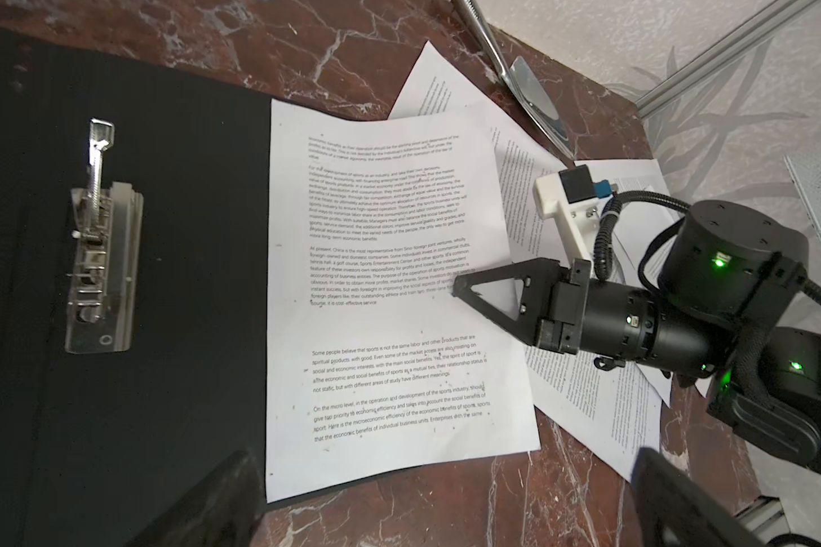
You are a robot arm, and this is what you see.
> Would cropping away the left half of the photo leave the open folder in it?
No
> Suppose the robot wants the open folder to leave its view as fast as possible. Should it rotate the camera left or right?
Right
